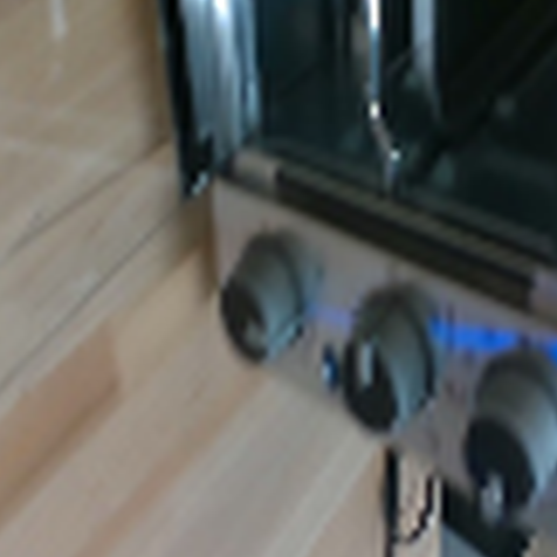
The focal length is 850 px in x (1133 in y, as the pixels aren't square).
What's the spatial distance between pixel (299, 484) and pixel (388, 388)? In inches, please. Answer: Approx. 9 inches
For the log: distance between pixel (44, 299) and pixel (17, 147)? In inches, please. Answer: Approx. 2 inches
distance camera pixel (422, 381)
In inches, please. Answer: Approx. 13 inches
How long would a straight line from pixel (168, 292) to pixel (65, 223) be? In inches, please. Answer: Approx. 3 inches
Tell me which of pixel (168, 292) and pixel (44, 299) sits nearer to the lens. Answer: Pixel (44, 299)
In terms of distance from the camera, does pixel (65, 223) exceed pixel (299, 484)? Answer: No
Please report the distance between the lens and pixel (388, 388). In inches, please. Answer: Approx. 13 inches
